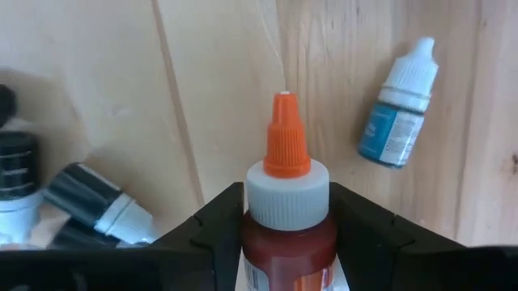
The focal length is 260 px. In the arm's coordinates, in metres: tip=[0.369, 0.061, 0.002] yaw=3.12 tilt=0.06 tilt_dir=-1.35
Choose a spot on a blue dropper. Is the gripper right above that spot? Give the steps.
Blue dropper: pixel (398, 121)
Spot straight below the gripper: (285, 192)
Error right in the image ≈ 0.040 m
Error up in the image ≈ 0.031 m
Image right, in the arm's axes = (cos(yaw), sin(yaw)) = (cos(3.12), sin(3.12)) = (-1.000, 0.022)
Image up, in the arm's axes = (-sin(yaw), cos(yaw)) = (-0.022, -1.000)
Move = error right * image right + error up * image up = 0.040 * (-1.000, 0.022) + 0.031 * (-0.022, -1.000) = (-0.041, -0.030) m
Target = tip + move = (0.369, 0.061) + (-0.041, -0.030) = (0.328, 0.031) m
Length of the move = sqrt((-0.041)^2 + (-0.030)^2) = 0.051 m
Lined up (within 0.02 m)? 0.051 >= 0.02, so no
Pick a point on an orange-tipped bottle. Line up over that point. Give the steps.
Orange-tipped bottle: pixel (288, 218)
Spot straight below the gripper: (285, 192)
Error right in the image ≈ -0.001 m
Error up in the image ≈ 0.006 m (measured in the arm's xy plane; from this camera angle, the point appears below the landing spot)
Image right, in the arm's axes = (cos(yaw), sin(yaw)) = (cos(3.12), sin(3.12)) = (-1.000, 0.022)
Image up, in the arm's axes = (-sin(yaw), cos(yaw)) = (-0.022, -1.000)
Move = error right * image right + error up * image up = -0.001 * (-1.000, 0.022) + 0.006 * (-0.022, -1.000) = (0.001, -0.006) m
Target = tip + move = (0.369, 0.061) + (0.001, -0.006) = (0.370, 0.055) m
Length of the move = sqrt(0.001^2 + (-0.006)^2) = 0.006 m
Lined up before the move (within 0.02 m)? 0.006 < 0.02, so yes
